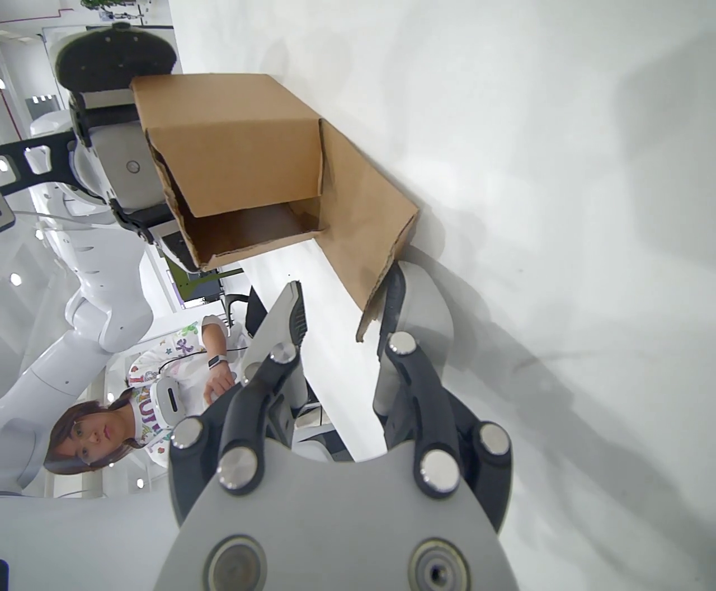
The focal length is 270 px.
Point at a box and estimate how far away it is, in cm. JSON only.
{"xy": [257, 175], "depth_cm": 13.0}
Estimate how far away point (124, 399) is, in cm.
81.4
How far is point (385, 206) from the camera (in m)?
0.110
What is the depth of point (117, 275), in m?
0.384
